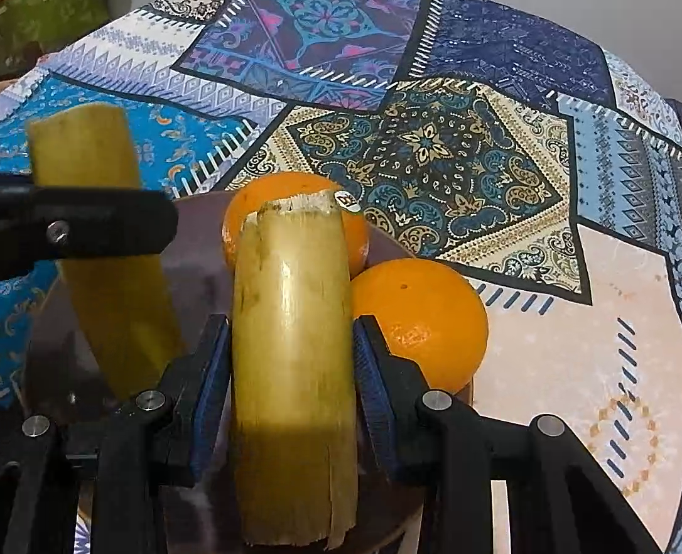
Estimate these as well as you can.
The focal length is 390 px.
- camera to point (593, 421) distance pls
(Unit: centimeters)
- 15.3 centimeters
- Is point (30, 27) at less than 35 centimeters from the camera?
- No
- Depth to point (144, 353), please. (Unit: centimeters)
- 11.7 centimeters
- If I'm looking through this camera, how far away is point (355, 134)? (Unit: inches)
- 10.7 inches
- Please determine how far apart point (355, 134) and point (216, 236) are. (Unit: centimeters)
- 13.5 centimeters
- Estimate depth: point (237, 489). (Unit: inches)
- 3.8 inches
